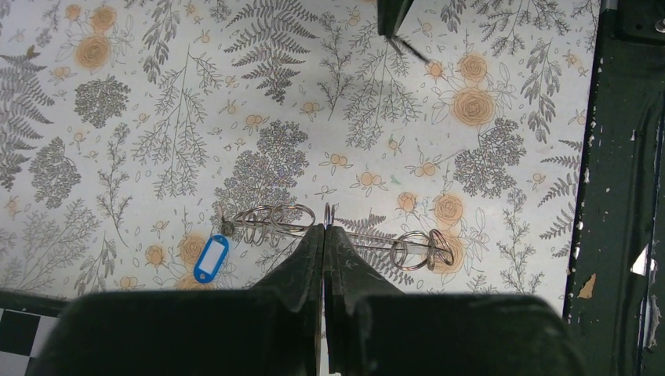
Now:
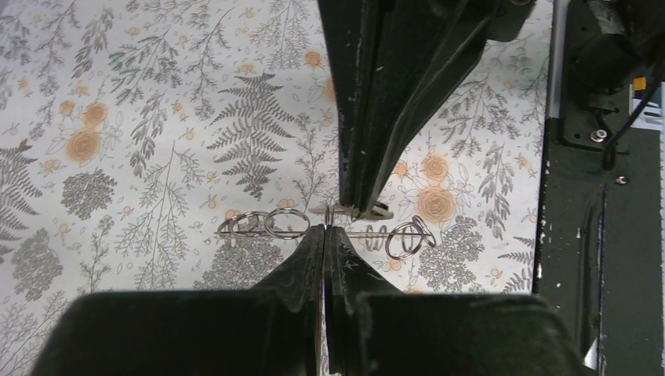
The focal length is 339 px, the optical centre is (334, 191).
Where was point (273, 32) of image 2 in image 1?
out of view
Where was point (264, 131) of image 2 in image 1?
[285, 32]
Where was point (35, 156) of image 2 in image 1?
[44, 63]
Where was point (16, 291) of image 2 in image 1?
[36, 199]
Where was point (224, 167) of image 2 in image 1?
[243, 70]
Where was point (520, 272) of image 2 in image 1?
[565, 177]
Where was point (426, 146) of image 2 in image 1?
[463, 44]
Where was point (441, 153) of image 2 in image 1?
[479, 51]
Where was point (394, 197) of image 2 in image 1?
[427, 99]
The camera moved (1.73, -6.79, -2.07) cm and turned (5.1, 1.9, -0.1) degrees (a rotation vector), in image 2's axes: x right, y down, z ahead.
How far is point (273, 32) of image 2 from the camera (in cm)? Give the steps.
In image 1: out of view, so can't triangulate
Estimated depth ≈ 42.2 cm
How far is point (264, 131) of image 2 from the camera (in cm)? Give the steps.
In image 1: (285, 32)
Lens distortion: small
With the camera's turn undone = (285, 32) rotated by (-5.1, -1.9, 0.1) degrees = (276, 67)
Shift in y = 67 − 131 = -64 px
Pixels from centre = 67 − 191 = -124 px
Depth = (focal length × move down − pixels from centre × move ahead) / shift = (339 × (-6.79) − (-124) × (-2.07)) / (-64) = (-2301.81 − 256.68) / (-64) = -2558.49 / (-64) = 40.0 cm
